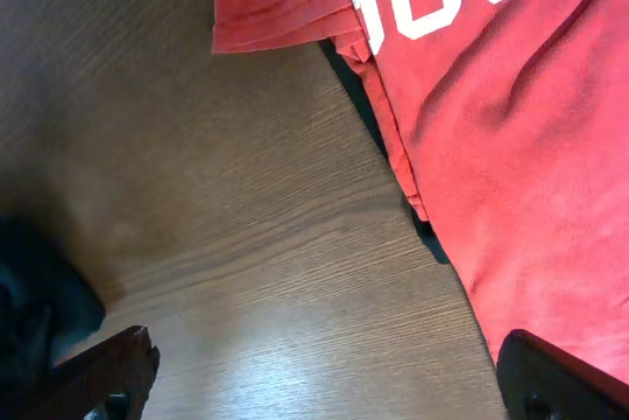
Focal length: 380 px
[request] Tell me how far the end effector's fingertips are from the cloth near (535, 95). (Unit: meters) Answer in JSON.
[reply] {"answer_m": 0.141}
